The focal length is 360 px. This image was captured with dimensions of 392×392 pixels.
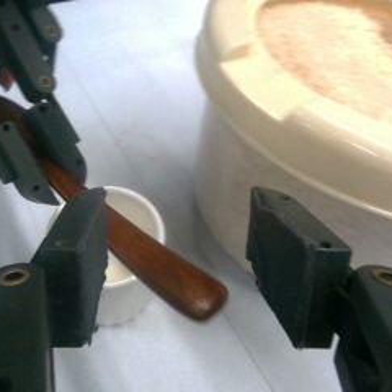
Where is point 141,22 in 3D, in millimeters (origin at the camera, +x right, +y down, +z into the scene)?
(-71, -225, 451)

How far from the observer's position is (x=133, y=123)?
0.340 meters

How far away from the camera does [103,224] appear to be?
0.089 m

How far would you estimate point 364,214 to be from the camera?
16.0 cm

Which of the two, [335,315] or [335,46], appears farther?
[335,46]

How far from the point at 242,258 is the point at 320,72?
121 millimetres

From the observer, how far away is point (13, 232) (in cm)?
25.0

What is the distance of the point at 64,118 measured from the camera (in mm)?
150

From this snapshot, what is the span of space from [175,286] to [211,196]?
0.124 m

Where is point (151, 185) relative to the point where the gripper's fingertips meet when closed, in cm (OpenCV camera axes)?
(-3.2, -1.5, 18.7)

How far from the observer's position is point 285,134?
5.55 inches

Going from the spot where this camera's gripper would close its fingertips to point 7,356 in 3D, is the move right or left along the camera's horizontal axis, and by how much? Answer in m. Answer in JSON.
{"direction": "left", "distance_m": 0.020}

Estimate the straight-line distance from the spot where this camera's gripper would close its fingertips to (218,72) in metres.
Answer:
0.080

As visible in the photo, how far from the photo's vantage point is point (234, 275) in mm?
261

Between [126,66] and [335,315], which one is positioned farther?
[126,66]

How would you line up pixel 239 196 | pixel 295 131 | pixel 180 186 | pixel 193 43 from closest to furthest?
pixel 295 131, pixel 239 196, pixel 180 186, pixel 193 43

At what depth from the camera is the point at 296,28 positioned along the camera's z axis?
20.1 centimetres

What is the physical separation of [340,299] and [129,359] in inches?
6.83

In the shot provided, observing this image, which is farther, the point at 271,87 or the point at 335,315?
the point at 271,87

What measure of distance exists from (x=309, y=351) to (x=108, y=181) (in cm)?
19.1

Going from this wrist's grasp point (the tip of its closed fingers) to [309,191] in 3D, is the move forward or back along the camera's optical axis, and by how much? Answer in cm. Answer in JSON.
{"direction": "forward", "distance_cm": 5.1}

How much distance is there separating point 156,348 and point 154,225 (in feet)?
0.272

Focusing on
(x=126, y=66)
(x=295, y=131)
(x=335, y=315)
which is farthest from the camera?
(x=126, y=66)

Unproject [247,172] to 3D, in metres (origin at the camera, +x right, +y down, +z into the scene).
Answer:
(0.025, -0.012, 0.183)

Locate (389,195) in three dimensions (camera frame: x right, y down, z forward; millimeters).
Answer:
(68, 0, 137)

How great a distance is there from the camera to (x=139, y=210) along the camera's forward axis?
203 millimetres

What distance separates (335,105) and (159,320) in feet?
0.543
